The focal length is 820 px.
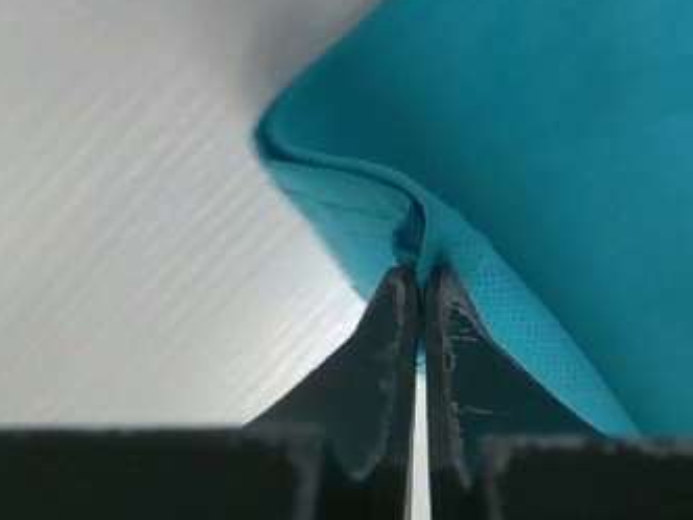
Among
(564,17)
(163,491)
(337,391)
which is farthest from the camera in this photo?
(564,17)

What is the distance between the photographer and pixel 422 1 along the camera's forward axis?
20.4 centimetres

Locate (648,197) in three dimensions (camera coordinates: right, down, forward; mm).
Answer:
(90, -18, 234)

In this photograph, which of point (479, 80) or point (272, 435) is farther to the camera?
point (479, 80)

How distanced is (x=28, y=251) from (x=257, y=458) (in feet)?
0.648

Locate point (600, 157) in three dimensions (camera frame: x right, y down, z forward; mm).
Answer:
(73, -29, 227)

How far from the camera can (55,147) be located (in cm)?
20.7

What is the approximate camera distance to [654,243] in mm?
240

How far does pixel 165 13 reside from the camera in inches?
7.79

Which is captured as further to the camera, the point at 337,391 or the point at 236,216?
the point at 236,216

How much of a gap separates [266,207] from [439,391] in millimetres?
133

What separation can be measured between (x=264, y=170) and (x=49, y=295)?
0.213ft

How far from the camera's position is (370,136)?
0.218 m

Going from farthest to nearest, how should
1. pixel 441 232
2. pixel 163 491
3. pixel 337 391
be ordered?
1. pixel 441 232
2. pixel 337 391
3. pixel 163 491

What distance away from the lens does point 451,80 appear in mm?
215

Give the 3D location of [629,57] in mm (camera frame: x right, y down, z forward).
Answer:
(79, -56, 217)

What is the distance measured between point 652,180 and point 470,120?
5.9cm

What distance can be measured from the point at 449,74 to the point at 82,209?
0.101 metres

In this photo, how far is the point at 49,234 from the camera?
216 millimetres

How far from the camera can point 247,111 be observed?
209mm

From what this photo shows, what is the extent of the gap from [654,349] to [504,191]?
0.077 m

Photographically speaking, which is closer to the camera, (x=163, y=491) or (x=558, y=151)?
(x=163, y=491)

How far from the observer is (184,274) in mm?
224
